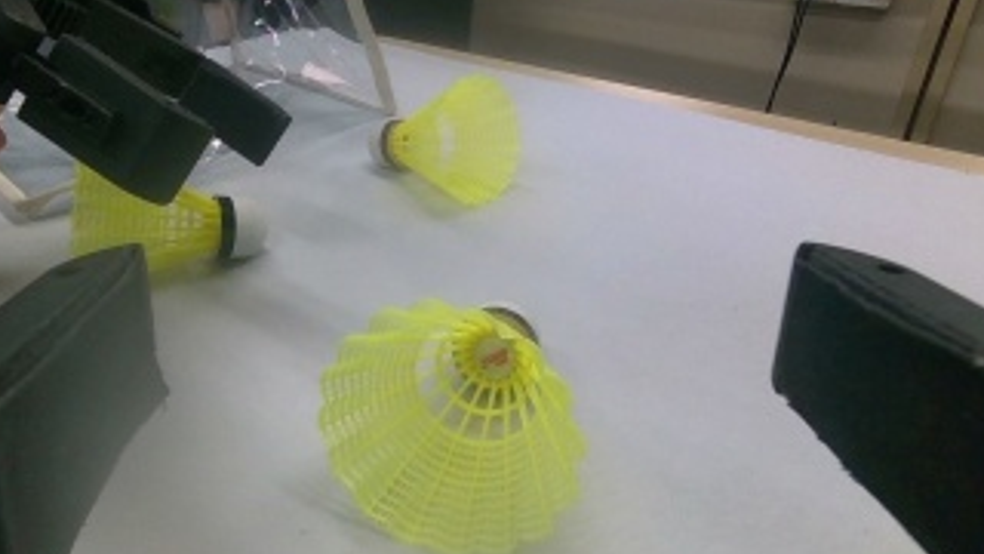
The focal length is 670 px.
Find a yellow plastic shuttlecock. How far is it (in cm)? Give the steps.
Position in the image: (456, 447)
Endpoints: (333, 461), (570, 398)
Apparent size = √((570 - 333)² + (461 - 398)²) = 245 px
Real size ≈ 6.2 cm
Depth = focal length · real size / apparent size = 670 · 6.2 / 245 = 17.0 cm
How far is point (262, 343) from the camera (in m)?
0.239
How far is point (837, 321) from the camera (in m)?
0.079
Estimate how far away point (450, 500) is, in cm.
17.2
